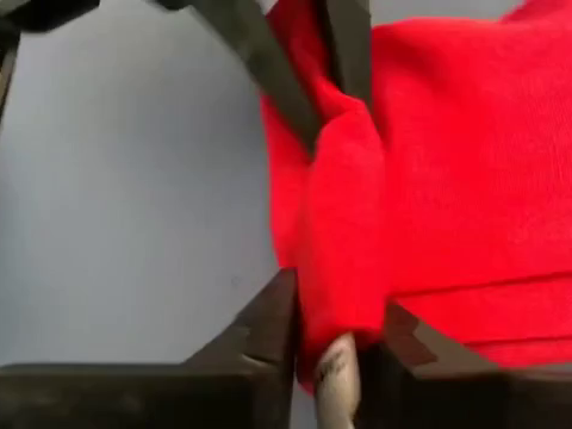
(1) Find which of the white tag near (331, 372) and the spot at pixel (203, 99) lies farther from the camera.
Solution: Farther: the spot at pixel (203, 99)
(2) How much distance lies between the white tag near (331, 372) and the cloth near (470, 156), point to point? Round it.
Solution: About 8 cm apart.
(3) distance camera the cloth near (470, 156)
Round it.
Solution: It's about 11 cm away.
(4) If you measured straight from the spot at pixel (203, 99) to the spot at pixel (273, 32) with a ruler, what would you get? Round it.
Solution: That's roughly 4 cm.
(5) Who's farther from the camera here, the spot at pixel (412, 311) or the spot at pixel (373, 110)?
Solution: The spot at pixel (373, 110) is the farther one.
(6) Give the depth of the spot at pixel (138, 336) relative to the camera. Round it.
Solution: It's 11 cm away.
